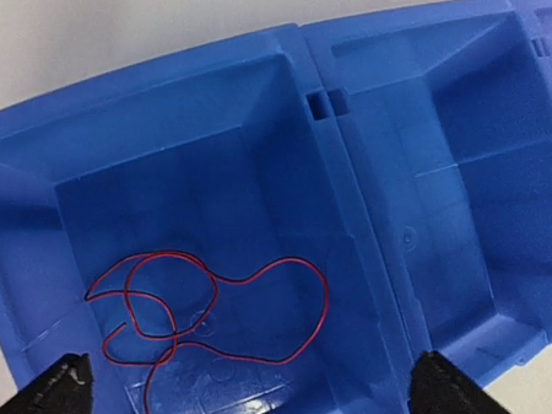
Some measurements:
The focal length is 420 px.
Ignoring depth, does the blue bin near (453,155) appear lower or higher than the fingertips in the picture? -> Higher.
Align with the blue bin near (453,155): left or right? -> Right.
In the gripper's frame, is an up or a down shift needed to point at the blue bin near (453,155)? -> Down.
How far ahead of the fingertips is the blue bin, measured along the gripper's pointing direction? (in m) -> 0.212 m.
